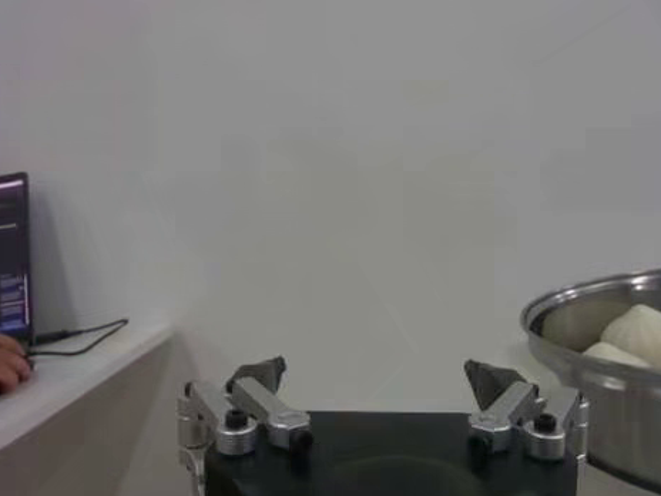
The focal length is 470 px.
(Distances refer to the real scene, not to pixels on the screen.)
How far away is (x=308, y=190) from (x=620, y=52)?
45.8cm

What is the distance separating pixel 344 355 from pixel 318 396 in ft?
0.247

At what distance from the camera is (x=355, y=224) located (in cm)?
66.9

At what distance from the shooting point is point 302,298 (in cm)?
68.8

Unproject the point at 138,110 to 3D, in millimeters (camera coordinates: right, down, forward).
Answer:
(-278, -200, 700)

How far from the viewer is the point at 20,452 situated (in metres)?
0.769

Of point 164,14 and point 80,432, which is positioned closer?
point 164,14

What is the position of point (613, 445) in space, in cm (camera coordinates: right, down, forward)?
(17.3, 12.1, 27.4)

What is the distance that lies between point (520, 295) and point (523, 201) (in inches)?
5.19

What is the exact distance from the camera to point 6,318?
0.704m

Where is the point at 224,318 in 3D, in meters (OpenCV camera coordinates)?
(-0.156, 0.105, 0.706)

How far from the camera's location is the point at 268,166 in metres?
0.679

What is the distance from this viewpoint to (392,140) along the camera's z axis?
65.2 cm

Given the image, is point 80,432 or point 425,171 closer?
point 425,171

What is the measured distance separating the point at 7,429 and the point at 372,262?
44.4 centimetres

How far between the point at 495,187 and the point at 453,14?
0.239 metres

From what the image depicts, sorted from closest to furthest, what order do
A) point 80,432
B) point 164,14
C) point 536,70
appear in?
point 536,70, point 164,14, point 80,432

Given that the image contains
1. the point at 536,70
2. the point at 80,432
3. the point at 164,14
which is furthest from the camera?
the point at 80,432

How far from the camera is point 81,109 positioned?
71.3cm

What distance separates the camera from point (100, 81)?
0.705 m

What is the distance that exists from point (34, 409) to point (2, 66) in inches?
21.72

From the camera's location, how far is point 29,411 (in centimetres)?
43.5

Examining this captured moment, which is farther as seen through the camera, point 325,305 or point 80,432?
point 80,432
